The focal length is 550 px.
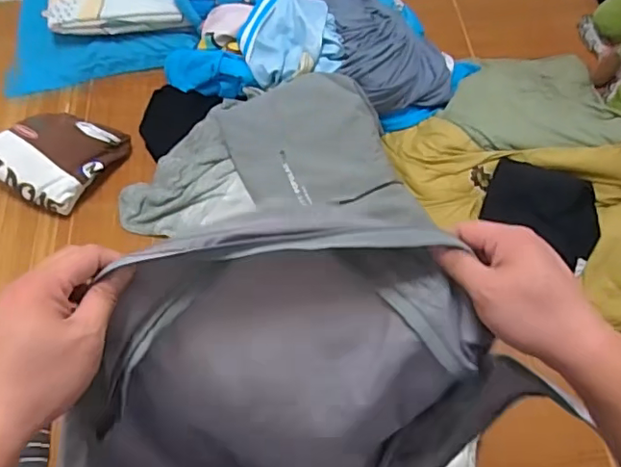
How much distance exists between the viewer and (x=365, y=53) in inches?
49.38

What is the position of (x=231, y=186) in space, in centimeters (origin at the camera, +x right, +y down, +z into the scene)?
(-17.6, -10.5, 122.4)

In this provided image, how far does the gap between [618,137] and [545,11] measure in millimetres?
607

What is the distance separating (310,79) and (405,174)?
0.31m

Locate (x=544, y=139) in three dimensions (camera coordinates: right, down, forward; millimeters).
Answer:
(524, -211, 1234)

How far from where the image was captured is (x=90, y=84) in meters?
1.43

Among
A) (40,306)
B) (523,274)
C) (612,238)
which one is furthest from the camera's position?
(612,238)

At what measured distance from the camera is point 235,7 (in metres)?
1.35

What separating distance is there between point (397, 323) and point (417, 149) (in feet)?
2.88

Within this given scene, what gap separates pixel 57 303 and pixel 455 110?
1.14 meters

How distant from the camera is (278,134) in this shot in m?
1.22

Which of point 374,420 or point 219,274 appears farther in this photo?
point 374,420

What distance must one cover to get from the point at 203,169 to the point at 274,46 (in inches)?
13.16

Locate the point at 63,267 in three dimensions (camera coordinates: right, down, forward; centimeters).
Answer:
(-16.9, 2.3, 37.7)

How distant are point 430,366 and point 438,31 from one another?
1.46 metres

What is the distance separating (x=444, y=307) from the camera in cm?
44.6

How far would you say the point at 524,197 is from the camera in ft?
3.92

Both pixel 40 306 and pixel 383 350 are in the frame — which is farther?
pixel 383 350

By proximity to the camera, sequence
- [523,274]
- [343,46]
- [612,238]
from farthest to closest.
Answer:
[343,46] > [612,238] > [523,274]

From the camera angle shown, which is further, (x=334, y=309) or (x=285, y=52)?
(x=285, y=52)

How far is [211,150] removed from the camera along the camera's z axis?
1.28 m

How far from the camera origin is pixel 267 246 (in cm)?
42.8

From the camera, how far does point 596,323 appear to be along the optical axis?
373mm
